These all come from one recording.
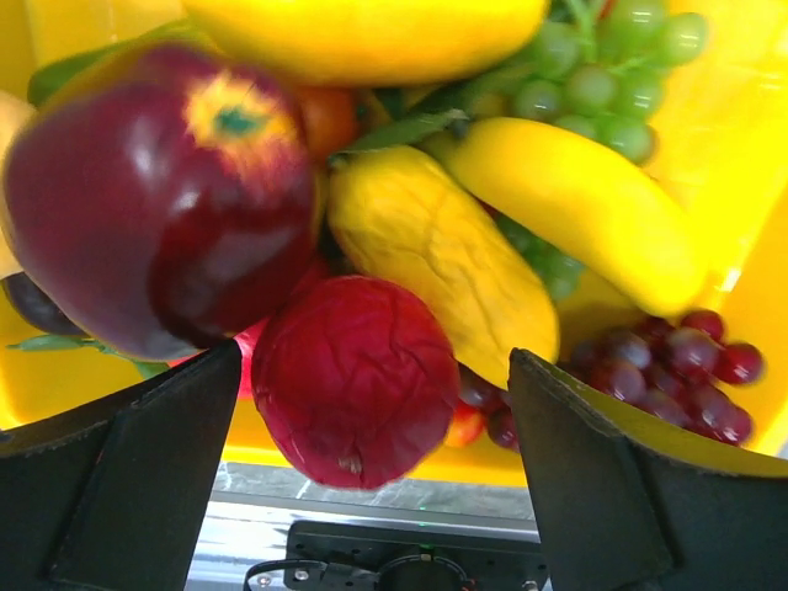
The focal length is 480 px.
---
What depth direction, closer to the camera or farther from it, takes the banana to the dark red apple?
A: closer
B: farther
A
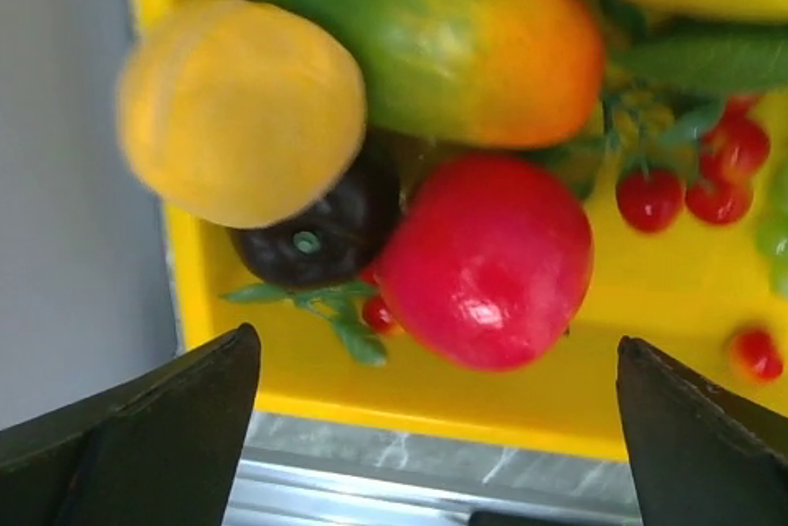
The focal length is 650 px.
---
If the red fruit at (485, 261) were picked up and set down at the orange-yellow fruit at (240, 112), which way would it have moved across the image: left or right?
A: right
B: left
B
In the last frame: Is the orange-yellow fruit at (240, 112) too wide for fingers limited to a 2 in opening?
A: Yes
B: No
A
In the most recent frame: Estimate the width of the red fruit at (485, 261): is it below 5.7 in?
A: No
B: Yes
B
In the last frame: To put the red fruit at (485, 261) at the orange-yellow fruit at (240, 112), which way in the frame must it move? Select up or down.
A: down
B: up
B
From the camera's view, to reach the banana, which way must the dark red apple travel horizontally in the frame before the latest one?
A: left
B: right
B
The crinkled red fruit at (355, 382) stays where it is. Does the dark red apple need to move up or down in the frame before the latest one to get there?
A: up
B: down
B
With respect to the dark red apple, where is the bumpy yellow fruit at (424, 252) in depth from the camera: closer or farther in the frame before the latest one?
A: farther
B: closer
A
